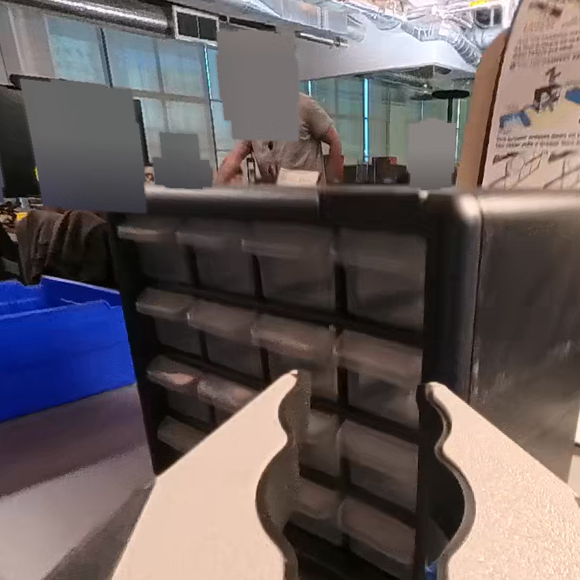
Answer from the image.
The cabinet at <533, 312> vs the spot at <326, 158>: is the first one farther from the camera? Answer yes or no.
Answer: No
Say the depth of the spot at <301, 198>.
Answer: ~257 millimetres
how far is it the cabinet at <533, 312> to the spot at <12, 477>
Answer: ~424 millimetres
